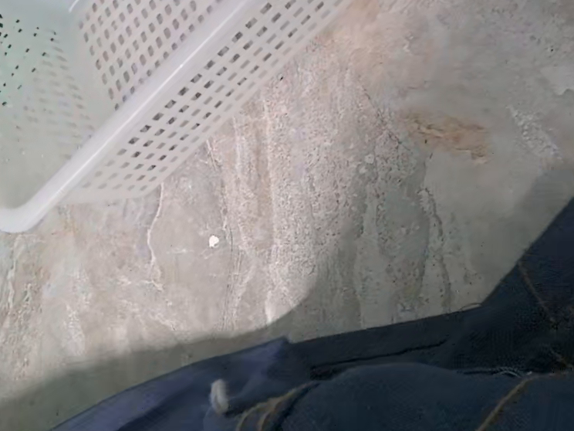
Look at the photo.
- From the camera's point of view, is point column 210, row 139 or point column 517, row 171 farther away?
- point column 210, row 139
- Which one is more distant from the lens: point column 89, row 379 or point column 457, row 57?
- point column 89, row 379
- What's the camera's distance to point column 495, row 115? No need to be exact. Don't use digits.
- twenty-nine centimetres
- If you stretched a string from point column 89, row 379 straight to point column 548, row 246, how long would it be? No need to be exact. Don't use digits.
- thirty-two centimetres
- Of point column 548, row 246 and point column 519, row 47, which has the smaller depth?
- point column 548, row 246
